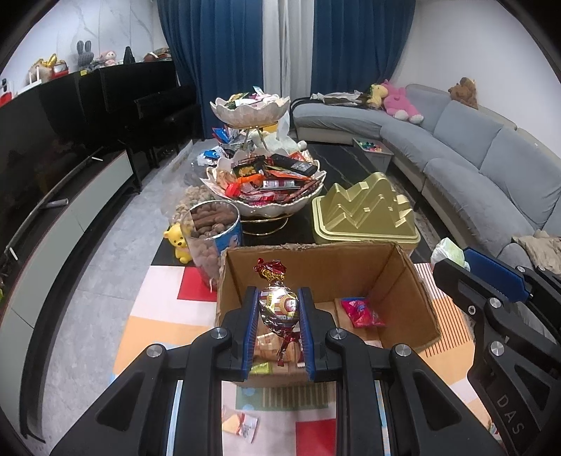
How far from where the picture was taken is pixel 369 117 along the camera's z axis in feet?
5.06

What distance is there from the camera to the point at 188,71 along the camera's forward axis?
1.78 m

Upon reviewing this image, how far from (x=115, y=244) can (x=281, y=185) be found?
118.7 cm

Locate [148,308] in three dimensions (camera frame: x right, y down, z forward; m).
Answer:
(-0.253, 0.136, 0.351)

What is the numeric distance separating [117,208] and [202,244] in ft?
4.85

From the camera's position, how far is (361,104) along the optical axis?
1.72 meters

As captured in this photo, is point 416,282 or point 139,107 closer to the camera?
point 416,282

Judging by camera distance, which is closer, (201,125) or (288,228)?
(288,228)

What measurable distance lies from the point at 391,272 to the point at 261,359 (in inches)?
8.89

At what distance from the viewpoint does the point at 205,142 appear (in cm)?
221.2

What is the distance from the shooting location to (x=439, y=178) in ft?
2.89

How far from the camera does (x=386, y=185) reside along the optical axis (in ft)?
1.04

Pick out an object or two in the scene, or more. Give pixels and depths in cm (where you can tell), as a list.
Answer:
- pink packet [361, 311]: 30.3 cm
- open cardboard box [316, 267]: 28.4 cm
- yellow bear toy [179, 242]
- foil-wrapped candy [279, 303]: 11.0 cm
- gold mountain-shaped tin [368, 214]: 33.0 cm
- two-tier snack bowl stand [263, 189]: 43.2 cm

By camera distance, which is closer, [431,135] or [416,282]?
[416,282]

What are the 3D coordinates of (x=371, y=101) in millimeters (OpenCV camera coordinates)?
(990, -1446, 1781)

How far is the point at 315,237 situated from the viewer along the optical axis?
1.197 feet

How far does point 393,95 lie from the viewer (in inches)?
66.10

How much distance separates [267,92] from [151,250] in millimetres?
2033
